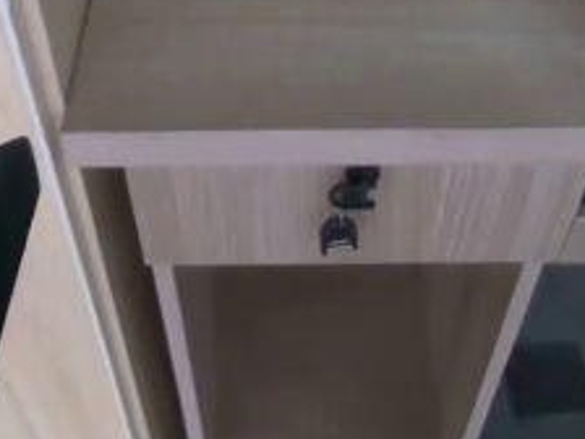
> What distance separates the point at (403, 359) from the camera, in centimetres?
100.5
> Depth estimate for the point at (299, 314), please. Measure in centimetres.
103.4
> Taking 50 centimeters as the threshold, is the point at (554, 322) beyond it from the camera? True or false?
true
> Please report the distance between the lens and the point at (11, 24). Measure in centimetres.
41.1
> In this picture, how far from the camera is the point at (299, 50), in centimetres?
51.3
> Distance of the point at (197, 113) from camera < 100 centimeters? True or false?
true
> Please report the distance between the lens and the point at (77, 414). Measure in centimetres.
70.1
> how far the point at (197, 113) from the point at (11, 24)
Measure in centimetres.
11.3
